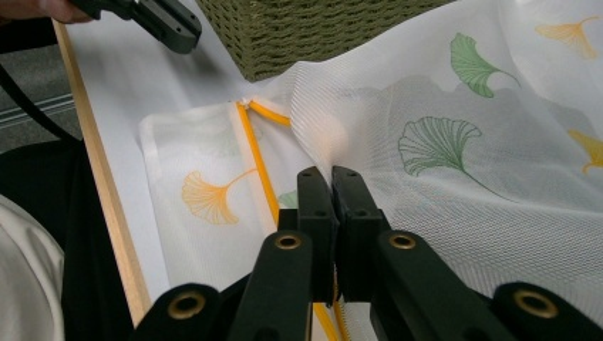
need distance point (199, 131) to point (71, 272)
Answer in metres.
0.144

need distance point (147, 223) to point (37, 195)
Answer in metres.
0.144

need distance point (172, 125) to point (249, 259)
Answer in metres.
0.132

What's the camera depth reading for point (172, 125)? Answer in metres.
0.254

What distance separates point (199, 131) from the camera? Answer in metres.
0.252

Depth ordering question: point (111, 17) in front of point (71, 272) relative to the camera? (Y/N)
N

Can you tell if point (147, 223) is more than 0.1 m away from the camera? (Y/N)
Y

